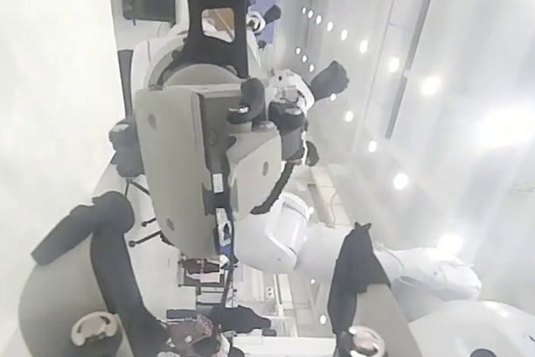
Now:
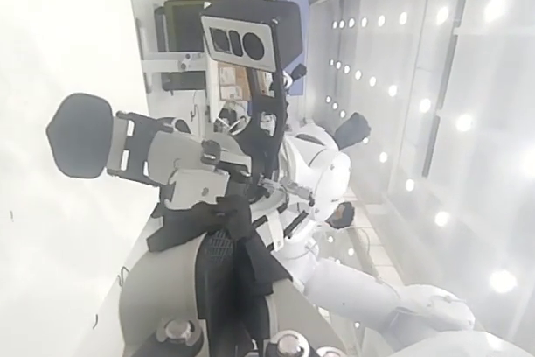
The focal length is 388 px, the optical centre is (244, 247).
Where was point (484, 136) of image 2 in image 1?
[447, 100]
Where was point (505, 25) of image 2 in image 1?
out of view
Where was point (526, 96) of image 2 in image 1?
[492, 62]
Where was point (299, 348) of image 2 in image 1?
moved
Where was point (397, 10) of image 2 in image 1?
out of view
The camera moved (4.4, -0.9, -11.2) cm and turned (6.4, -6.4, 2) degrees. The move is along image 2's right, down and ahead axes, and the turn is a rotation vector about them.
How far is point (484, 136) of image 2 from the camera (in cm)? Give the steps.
Same point in image 1: (447, 100)
Lens distortion: small
With the camera's turn undone = (447, 100) rotated by (-6.4, 6.4, -2) degrees = (492, 132)
Shift in x = 492 - 484 = 8 px, too small to triangulate
Estimated depth: about 497.5 cm
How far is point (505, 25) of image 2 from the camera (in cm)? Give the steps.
Same point in image 1: out of view, so can't triangulate
Estimated depth: about 462.8 cm
